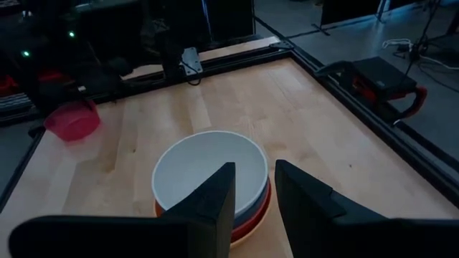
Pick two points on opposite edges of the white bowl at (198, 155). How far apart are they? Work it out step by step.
Physical span ≈ 14.9 cm
Edges: (155, 166), (267, 177)
Span in the image = sqrt((267 - 155)^2 + (177 - 166)^2) = 113 px
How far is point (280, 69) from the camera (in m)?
0.693
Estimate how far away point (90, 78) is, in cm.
47.2
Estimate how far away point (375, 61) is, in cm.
161.5
